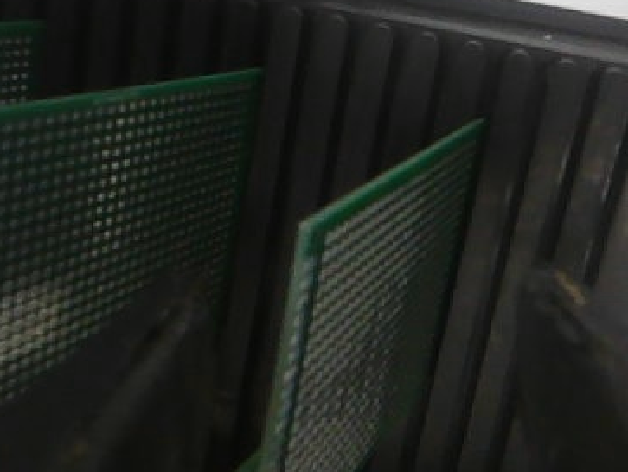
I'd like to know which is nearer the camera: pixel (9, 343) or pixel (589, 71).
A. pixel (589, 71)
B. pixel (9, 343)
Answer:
B
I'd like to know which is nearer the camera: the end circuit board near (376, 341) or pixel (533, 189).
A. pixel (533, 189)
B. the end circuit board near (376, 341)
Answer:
B
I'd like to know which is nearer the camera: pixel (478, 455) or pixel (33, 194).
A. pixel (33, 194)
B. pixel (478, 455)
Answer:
A
